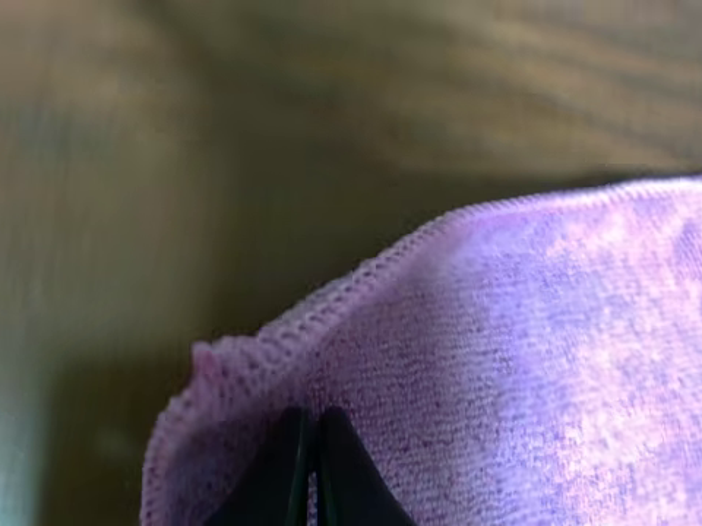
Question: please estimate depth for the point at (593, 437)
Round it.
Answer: roughly 0.12 m

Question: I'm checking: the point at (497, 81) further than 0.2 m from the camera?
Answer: no

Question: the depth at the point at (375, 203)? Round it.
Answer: roughly 0.11 m

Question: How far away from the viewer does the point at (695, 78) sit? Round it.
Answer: roughly 0.16 m

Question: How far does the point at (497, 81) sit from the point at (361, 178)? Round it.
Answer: roughly 0.05 m

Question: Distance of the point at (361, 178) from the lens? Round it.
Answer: roughly 0.11 m

